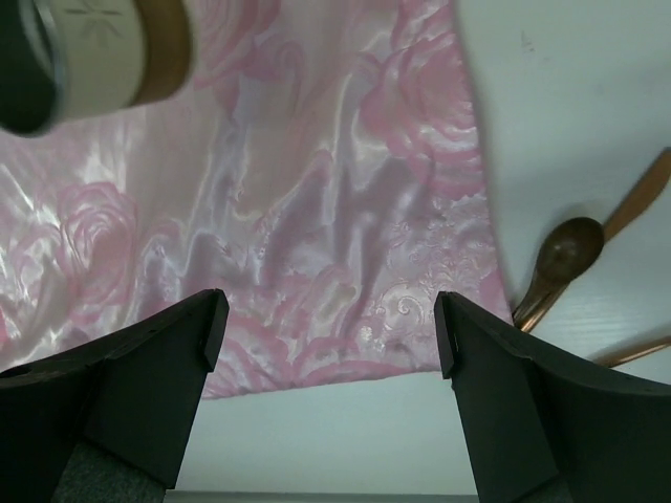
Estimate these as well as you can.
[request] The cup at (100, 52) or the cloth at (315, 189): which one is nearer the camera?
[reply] The cup is the nearer one.
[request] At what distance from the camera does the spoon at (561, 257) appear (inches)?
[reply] 10.5 inches.
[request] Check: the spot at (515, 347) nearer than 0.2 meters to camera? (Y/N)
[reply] Y
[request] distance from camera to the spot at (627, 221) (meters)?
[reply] The depth is 0.265 meters.
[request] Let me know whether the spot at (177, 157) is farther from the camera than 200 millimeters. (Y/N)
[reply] Y
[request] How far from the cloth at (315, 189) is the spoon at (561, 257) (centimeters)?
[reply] The distance is about 17.2 centimeters.
